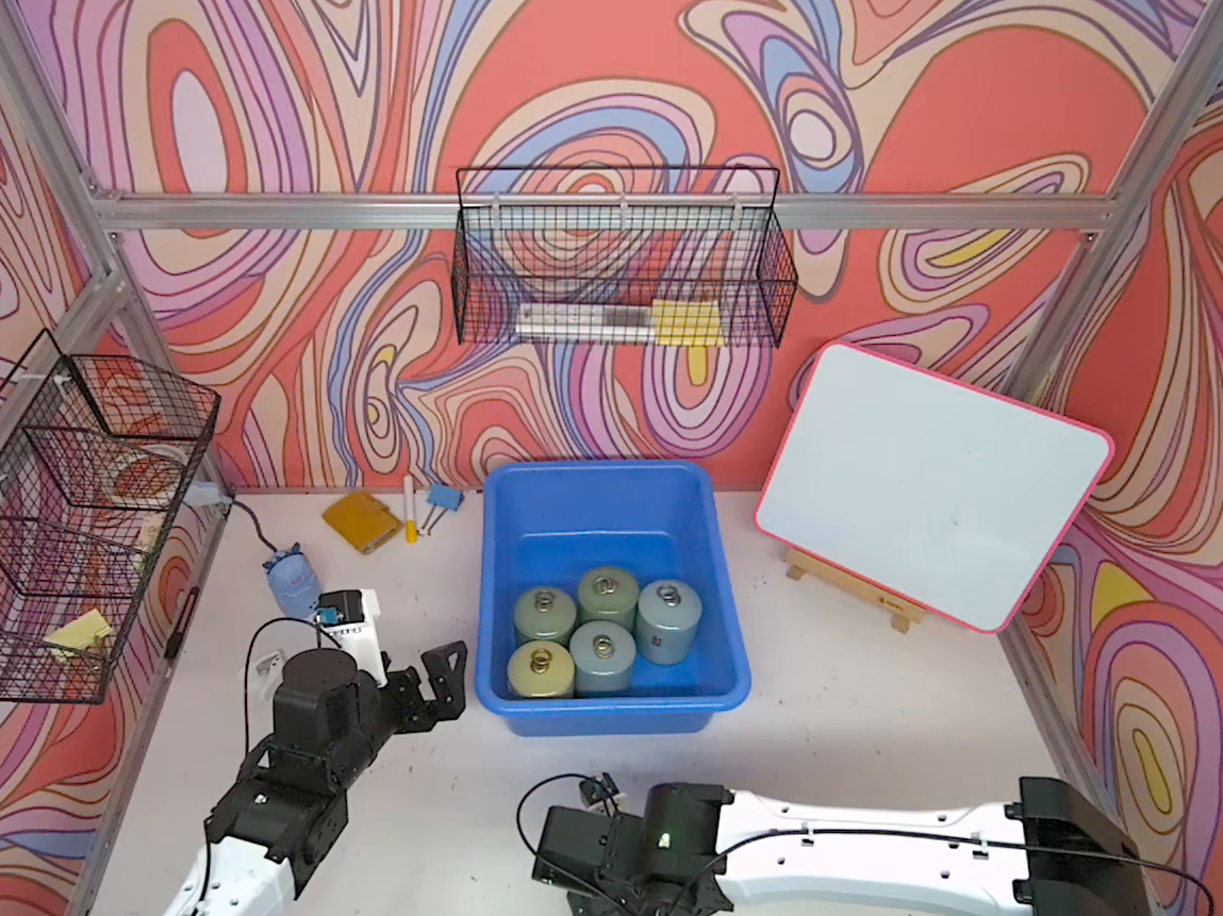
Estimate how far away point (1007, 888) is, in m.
0.429
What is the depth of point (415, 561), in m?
1.157
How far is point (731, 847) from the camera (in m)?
0.488
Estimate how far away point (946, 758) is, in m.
0.941
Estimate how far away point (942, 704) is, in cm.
99.8
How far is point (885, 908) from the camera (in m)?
0.473
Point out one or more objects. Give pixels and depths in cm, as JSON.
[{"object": "blue-grey tea canister", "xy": [602, 653], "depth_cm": 92.7}, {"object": "yellow sticky note pad", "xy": [365, 523], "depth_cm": 117.5}, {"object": "small blue clip", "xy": [442, 497], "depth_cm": 121.4}, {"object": "wooden whiteboard stand", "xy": [799, 565], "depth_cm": 108.0}, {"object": "pink framed whiteboard", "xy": [952, 517], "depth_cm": 97.4}, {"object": "blue plastic basket", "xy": [543, 525], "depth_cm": 114.8}]
